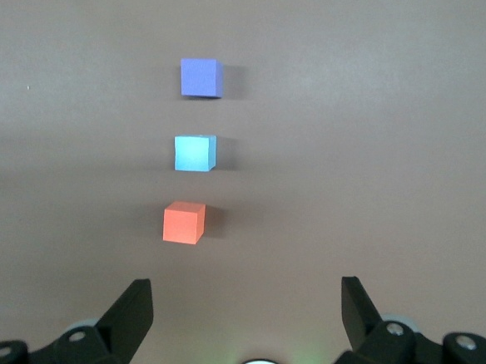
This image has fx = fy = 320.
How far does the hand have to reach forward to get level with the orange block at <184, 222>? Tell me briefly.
The orange block at <184, 222>: 41.6 centimetres.
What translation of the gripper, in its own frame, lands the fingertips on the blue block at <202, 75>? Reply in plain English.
Estimate: 9.6 centimetres to the left, 16.7 centimetres up and 39.8 centimetres forward.
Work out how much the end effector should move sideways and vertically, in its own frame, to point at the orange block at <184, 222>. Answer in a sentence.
Aligning the claw with the orange block at <184, 222> in gripper coordinates takes 13.8 centimetres to the left and 9.2 centimetres down.
